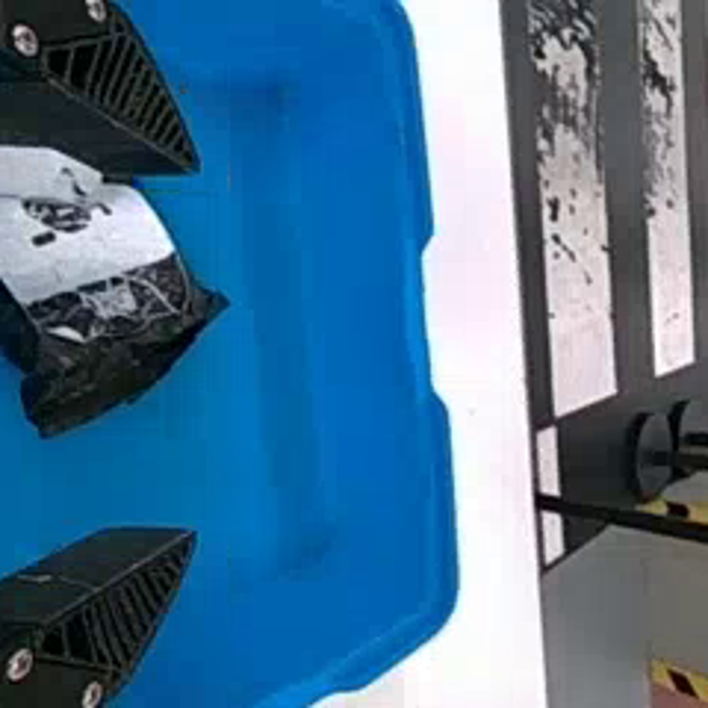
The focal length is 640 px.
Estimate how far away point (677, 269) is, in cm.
263.6
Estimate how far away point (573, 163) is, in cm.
201.9
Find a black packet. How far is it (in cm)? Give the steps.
Location: (51, 243)
Opposite edges: (5, 146), (146, 392)
Span in pixels = √((146 - 5)² + (392 - 146)²) = 284 px
Real span ≈ 10.1 cm
Distance = focal length × real span / span in pixels = 640 × 10.1 / 284 = 22.8 cm
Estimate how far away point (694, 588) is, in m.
2.30
